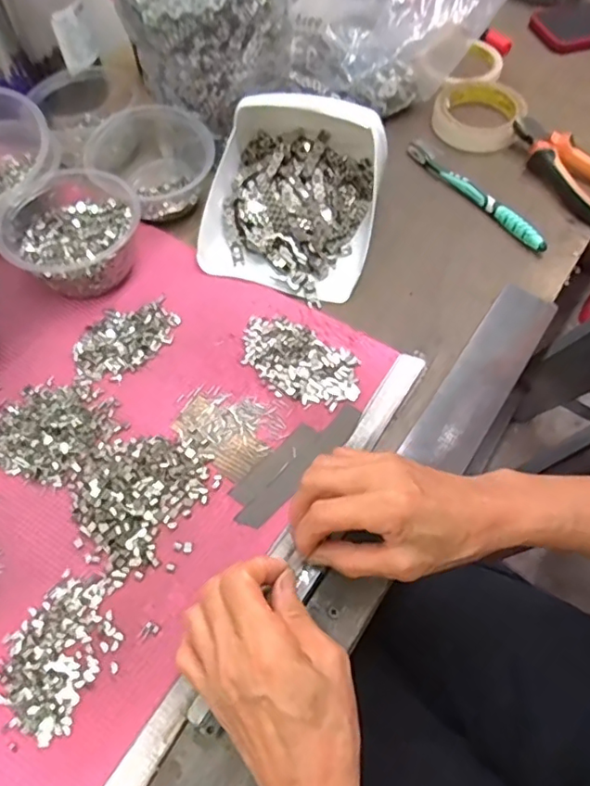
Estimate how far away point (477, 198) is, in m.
0.557
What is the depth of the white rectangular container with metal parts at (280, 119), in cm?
51.7
